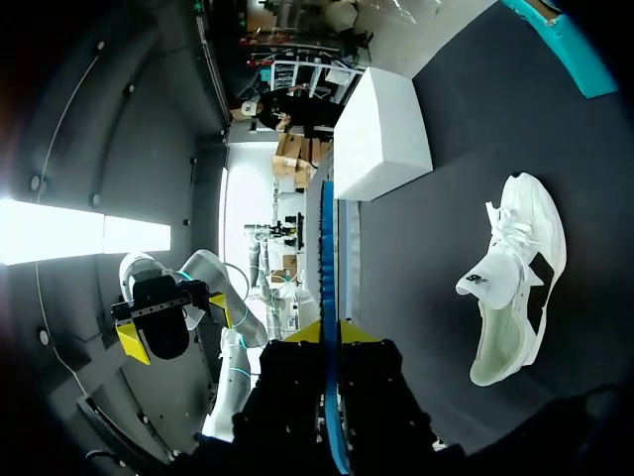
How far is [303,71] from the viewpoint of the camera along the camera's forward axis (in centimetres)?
283.6

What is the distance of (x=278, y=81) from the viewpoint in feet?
8.511

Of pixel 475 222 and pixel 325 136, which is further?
pixel 325 136

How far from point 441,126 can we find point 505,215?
0.997 feet

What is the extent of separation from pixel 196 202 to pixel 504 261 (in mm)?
5174

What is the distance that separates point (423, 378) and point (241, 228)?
4.613 m

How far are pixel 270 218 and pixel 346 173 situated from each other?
4076 mm

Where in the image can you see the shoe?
[510,284]

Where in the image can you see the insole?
(329, 248)

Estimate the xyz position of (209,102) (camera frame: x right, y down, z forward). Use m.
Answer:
(-2.478, -2.863, 2.942)

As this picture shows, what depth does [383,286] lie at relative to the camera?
692 millimetres

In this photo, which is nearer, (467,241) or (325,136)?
(467,241)

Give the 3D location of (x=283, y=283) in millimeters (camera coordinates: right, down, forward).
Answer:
(-1027, 835, 4318)

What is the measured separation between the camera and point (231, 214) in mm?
4352

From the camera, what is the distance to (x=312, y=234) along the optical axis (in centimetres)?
209.1

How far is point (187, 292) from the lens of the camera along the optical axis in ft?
0.691

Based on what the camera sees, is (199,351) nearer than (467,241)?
No

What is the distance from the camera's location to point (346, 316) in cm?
117.6

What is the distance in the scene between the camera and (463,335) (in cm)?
33.6
